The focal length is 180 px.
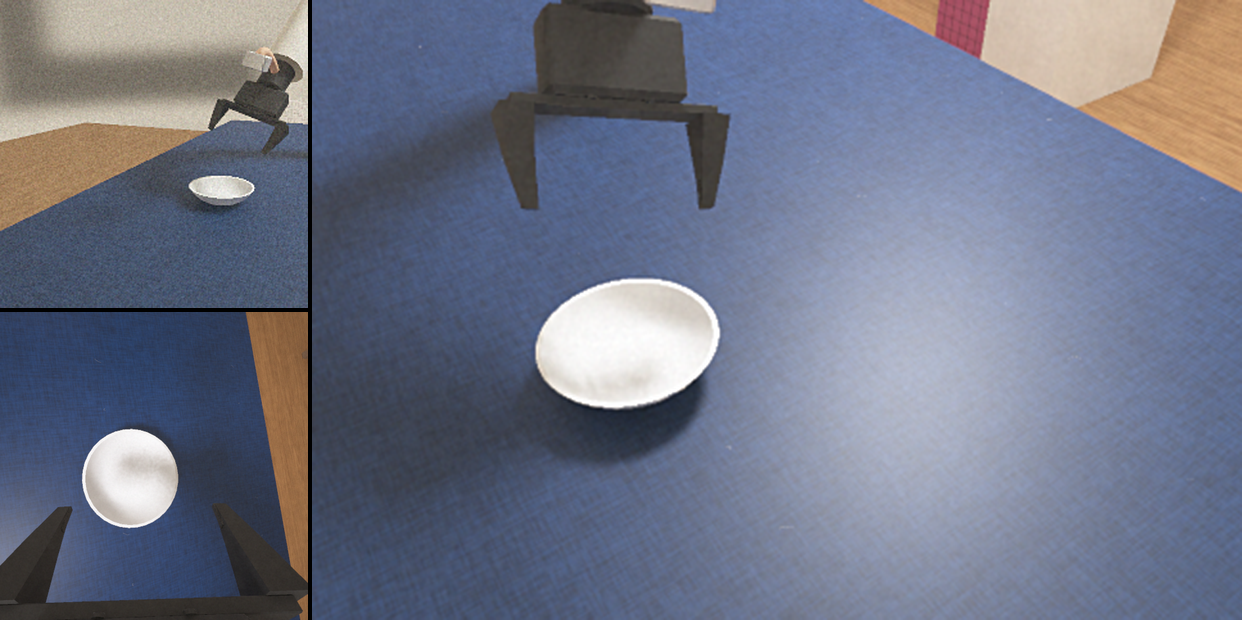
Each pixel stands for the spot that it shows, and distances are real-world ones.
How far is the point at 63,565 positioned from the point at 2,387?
0.21m

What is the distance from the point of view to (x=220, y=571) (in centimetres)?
26.7

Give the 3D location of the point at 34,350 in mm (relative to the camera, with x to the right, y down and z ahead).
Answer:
(-139, -134, 197)

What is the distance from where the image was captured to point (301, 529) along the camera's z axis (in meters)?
1.56

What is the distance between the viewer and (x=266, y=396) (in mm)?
1524

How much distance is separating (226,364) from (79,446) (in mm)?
273

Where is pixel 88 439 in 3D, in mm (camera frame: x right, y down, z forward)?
(-81, -32, 212)

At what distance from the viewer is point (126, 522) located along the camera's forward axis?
0.20 meters

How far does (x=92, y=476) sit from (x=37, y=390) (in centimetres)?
11.8

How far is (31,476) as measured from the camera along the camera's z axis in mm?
188

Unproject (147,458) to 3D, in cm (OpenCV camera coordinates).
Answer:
(-1.0, -0.9, 23.2)

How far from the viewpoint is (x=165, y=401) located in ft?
0.83

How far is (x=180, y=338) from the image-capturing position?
0.887 ft

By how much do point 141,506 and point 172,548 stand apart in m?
0.08

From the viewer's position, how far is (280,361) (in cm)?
162.2

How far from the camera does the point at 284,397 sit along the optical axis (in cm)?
160.6

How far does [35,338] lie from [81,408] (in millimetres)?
93
